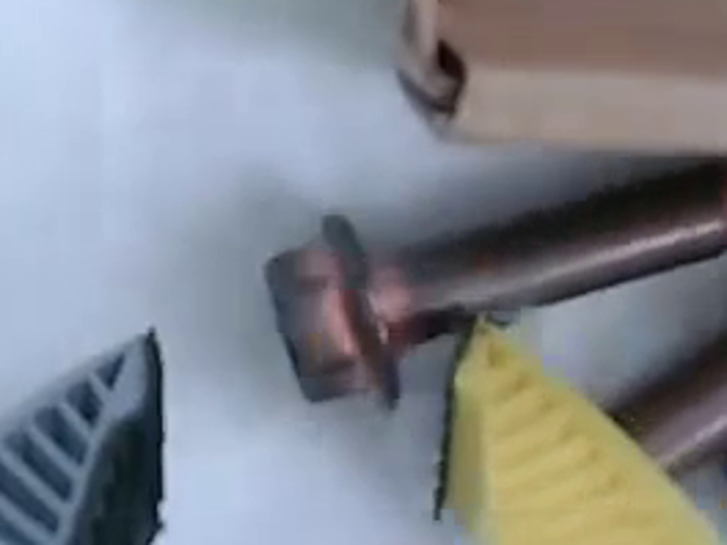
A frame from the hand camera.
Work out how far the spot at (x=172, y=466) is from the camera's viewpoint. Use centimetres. 13.6 centimetres
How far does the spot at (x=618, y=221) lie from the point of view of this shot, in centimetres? 12.8 centimetres
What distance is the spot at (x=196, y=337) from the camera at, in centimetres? 13.3 centimetres
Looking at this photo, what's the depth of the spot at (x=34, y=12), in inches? 4.9 inches
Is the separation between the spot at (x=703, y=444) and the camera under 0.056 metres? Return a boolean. False
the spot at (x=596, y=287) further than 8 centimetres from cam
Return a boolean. True
